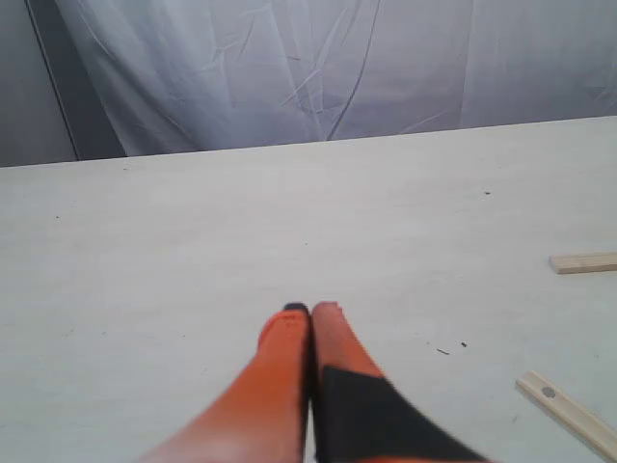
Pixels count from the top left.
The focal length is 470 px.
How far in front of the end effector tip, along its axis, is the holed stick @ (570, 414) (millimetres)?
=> Approx. 128 mm
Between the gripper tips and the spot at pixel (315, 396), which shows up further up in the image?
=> The gripper tips
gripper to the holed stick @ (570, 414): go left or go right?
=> Right
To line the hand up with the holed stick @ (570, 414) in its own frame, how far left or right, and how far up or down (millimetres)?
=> Right 158 mm and down 146 mm
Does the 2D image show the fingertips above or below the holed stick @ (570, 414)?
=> Above
